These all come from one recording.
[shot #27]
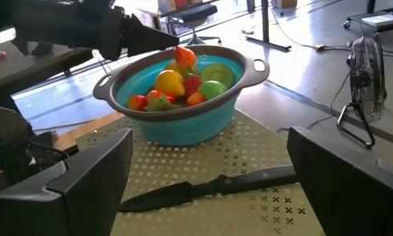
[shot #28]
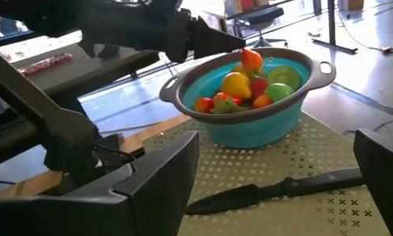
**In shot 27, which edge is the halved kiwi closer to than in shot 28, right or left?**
left

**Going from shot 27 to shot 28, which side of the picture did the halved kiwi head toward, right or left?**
right

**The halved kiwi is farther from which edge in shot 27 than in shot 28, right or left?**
right

